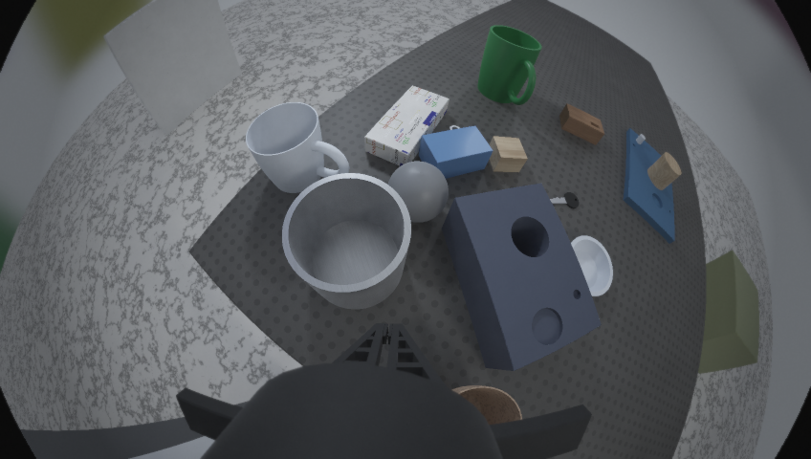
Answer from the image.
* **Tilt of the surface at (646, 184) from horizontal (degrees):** 1
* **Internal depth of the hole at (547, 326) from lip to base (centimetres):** 0.4
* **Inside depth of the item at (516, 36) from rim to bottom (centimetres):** 9.8
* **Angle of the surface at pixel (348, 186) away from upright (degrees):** 0
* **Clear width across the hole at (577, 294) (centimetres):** 0.8
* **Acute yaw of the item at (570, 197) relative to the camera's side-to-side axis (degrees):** 14
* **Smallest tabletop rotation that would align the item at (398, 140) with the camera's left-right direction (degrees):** 63
